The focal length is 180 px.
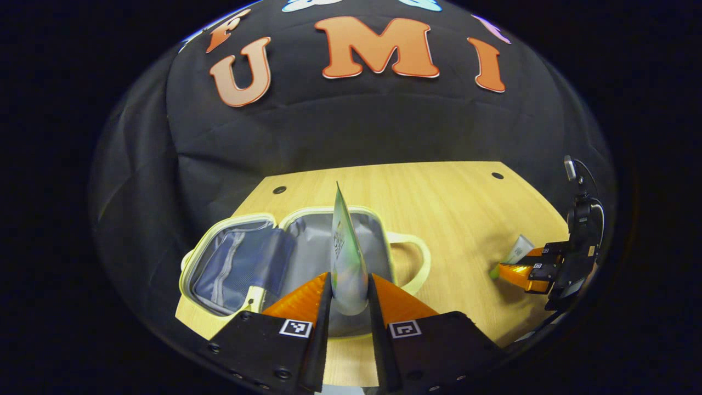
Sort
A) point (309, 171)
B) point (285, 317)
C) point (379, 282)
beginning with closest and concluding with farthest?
point (285, 317) → point (379, 282) → point (309, 171)

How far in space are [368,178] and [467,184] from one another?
1.207 ft

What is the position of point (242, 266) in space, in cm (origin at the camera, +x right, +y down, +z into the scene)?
(-22.9, 16.0, 29.7)

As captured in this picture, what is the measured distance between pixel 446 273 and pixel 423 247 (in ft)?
0.293

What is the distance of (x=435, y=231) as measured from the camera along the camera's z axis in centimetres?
37.3

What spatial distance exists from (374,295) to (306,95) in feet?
1.964

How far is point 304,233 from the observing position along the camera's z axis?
1.354 feet

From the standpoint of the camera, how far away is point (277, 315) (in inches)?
2.93

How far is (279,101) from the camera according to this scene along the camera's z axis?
46.6 cm

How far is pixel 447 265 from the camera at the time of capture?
0.287 meters

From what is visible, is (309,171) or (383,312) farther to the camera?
(309,171)

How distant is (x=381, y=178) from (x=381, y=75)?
1.352ft

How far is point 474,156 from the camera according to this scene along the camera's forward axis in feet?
2.109

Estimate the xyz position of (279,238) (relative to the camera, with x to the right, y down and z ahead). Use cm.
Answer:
(-14.6, 8.8, 33.2)

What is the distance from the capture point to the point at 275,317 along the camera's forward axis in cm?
6.6

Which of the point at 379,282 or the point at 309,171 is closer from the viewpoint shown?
the point at 379,282

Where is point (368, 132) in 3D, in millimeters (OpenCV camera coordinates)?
(64, -276, 581)

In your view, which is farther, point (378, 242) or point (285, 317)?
point (378, 242)

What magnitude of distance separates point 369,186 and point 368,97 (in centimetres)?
34.6

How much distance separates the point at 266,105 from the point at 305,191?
38.4 cm

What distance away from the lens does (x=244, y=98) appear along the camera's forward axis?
432mm

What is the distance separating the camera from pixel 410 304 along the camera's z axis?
0.088 m

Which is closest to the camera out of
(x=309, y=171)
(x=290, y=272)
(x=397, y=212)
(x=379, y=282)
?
(x=379, y=282)
